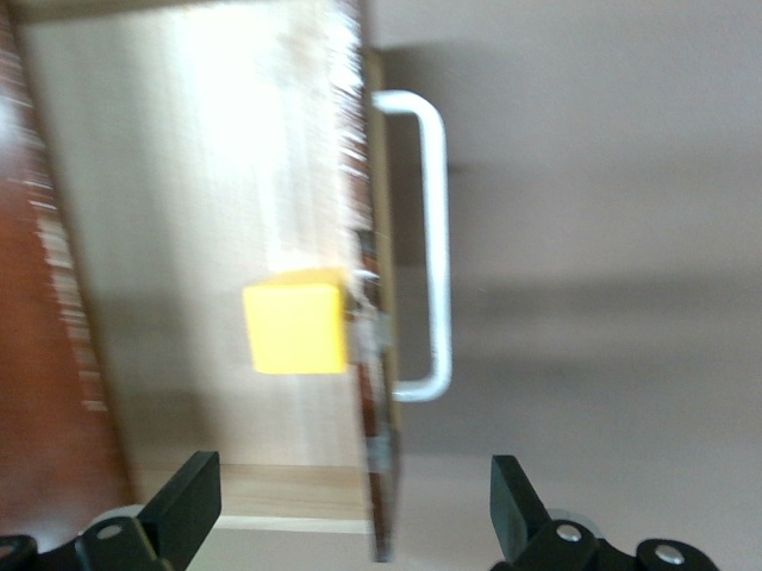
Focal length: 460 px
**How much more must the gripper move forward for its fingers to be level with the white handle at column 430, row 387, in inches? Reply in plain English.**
The approach depth from the fingertips to the white handle at column 430, row 387 is about 4.1in.

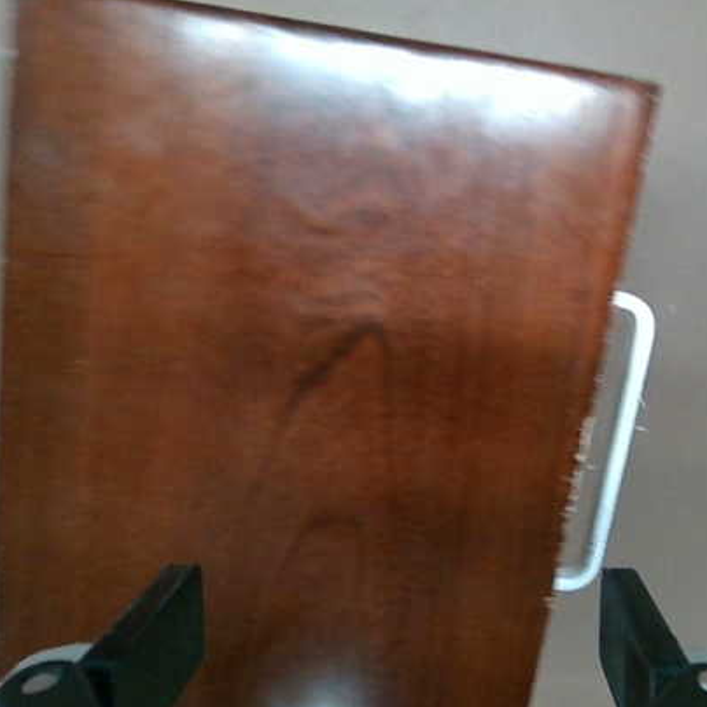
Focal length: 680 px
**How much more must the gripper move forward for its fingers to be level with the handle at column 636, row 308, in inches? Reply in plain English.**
The approach depth from the fingertips to the handle at column 636, row 308 is about 7.2in.

